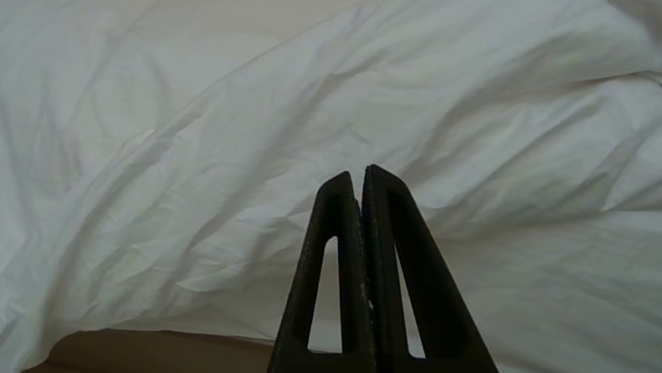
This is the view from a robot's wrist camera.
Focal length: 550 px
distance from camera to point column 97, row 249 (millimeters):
406
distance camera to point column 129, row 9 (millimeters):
612
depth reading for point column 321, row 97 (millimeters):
373
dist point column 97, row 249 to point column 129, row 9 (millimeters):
324
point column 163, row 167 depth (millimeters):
388
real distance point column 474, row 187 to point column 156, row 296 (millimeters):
257
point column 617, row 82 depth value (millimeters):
422
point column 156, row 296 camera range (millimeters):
426
